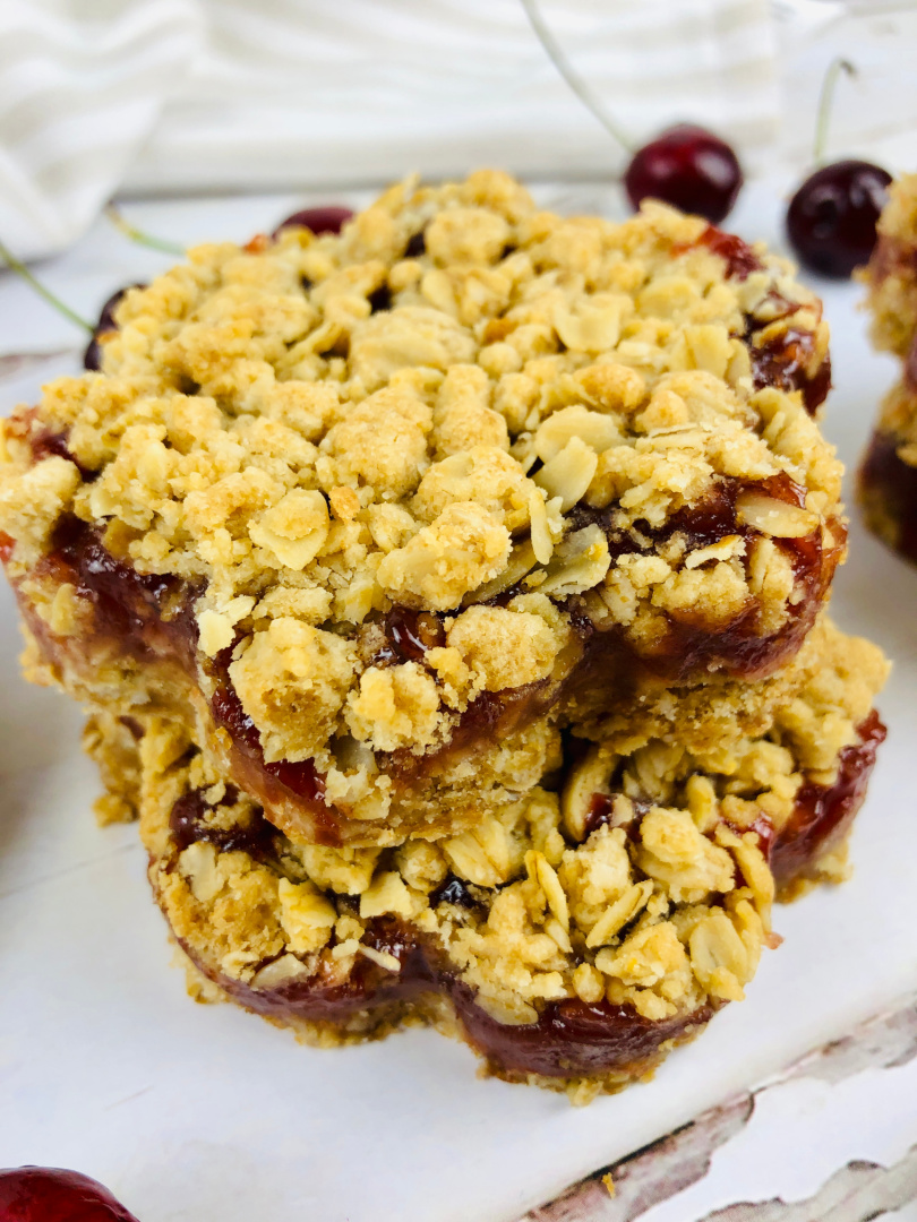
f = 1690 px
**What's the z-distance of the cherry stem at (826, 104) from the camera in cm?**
34.1 cm

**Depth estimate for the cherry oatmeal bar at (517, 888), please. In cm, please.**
20.5 cm

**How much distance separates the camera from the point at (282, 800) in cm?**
19.6 cm

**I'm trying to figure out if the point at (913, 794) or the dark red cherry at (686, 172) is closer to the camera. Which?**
The point at (913, 794)

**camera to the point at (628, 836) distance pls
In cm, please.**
20.9 cm

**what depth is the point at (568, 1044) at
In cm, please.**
20.3 cm

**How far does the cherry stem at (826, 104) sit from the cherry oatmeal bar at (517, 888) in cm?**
20.4 cm

